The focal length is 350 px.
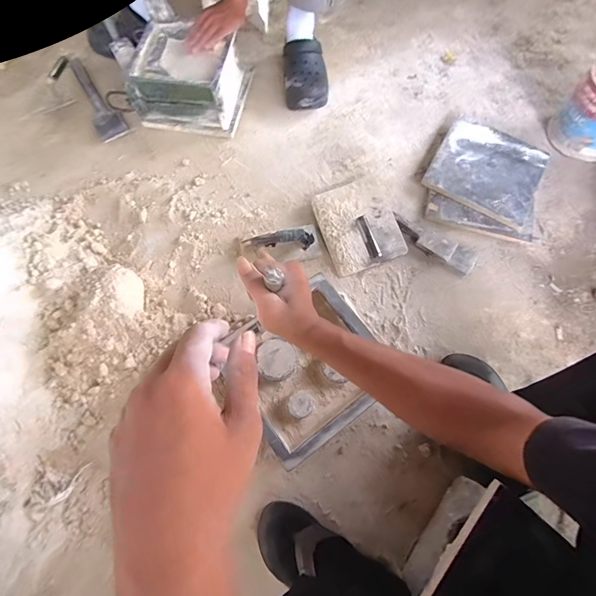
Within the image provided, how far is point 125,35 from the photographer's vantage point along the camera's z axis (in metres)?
0.901

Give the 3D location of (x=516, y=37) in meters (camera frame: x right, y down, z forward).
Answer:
(0.630, -0.750, 1.005)

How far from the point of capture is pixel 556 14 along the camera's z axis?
3.419 ft

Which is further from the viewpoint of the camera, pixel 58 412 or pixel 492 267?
pixel 492 267

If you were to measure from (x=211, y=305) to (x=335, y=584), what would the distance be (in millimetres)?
529

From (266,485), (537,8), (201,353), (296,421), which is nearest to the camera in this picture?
(201,353)

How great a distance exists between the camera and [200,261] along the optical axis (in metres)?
0.794

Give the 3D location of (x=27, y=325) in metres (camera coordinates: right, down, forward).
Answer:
(-0.554, 0.057, 0.715)

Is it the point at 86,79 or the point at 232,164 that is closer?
the point at 232,164

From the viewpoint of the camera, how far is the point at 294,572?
1.859 ft

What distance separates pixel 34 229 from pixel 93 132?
0.312m

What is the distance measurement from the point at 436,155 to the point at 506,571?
0.809m

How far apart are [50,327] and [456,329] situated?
851 mm

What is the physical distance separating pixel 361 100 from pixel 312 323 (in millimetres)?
786

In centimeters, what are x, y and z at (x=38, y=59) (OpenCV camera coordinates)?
(-75.9, -69.8, 102.4)

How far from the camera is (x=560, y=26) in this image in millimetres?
1015

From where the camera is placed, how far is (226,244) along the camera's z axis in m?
0.803

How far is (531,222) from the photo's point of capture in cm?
81.1

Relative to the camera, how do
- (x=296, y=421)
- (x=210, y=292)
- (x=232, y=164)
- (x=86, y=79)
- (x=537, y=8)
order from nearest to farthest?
(x=296, y=421) → (x=210, y=292) → (x=232, y=164) → (x=86, y=79) → (x=537, y=8)

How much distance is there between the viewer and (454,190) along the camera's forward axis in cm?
81.4

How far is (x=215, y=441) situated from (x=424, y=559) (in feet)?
1.879

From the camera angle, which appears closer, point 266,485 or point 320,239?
point 266,485

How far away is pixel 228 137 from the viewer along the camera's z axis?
0.883 m
